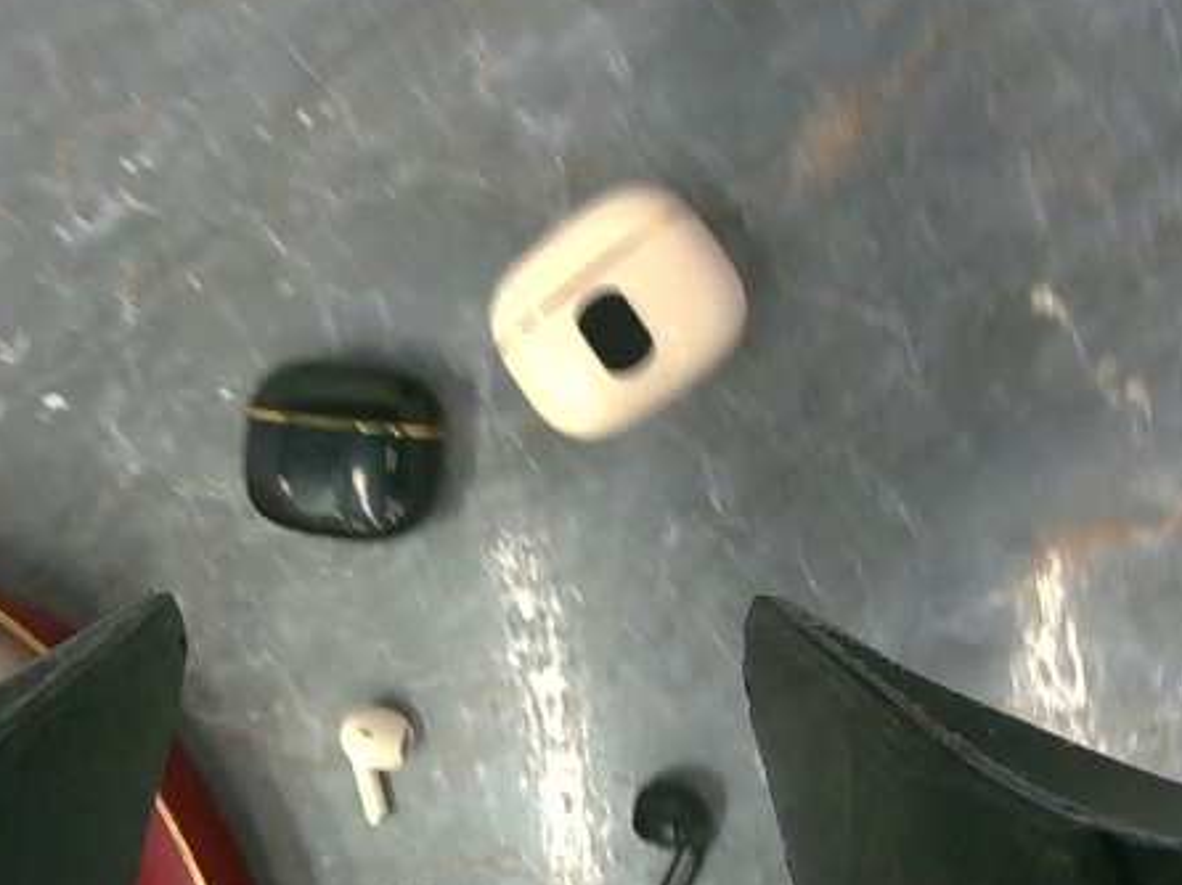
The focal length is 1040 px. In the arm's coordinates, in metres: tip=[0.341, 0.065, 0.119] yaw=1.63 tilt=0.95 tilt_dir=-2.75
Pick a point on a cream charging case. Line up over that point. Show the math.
Cream charging case: at (618, 313)
Spot straight below the gripper: (646, 571)
Gap right in the image ≈ 0.001 m
Gap up in the image ≈ 0.056 m
Image right, in the arm's axes = (cos(yaw), sin(yaw)) = (cos(1.63), sin(1.63)) = (-0.059, 0.998)
Image up, in the arm's axes = (-sin(yaw), cos(yaw)) = (-0.998, -0.059)
Move = gap right · image right + gap up · image up = 0.001 · (-0.059, 0.998) + 0.056 · (-0.998, -0.059) = (-0.056, -0.002) m
New position = tip + move = (0.341, 0.065) + (-0.056, -0.002) = (0.285, 0.063) m
Length of the move = √((-0.056)² + (-0.002)²) = 0.056 m
Lined up before the move (within 0.02 m)? 0.056 ≥ 0.02, so no
